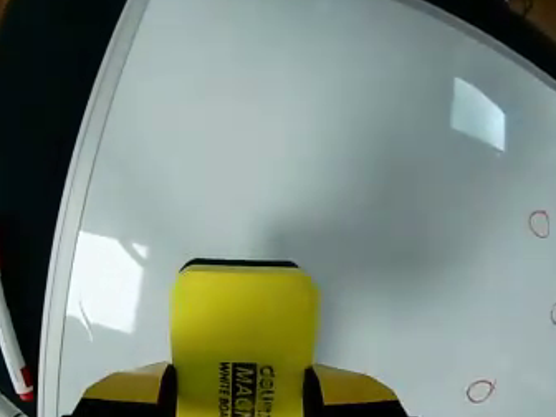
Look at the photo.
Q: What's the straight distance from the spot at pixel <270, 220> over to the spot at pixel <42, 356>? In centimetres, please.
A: 19.5 centimeters.
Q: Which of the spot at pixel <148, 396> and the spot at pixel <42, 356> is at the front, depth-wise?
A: The spot at pixel <148, 396>.
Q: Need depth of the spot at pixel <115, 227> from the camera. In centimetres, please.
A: 20.8 centimeters.
